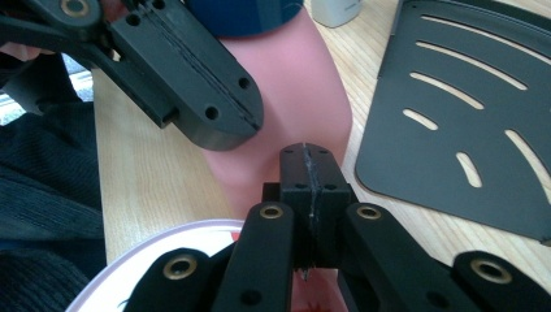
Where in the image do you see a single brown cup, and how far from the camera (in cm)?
can't see any single brown cup
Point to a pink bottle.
(286,98)
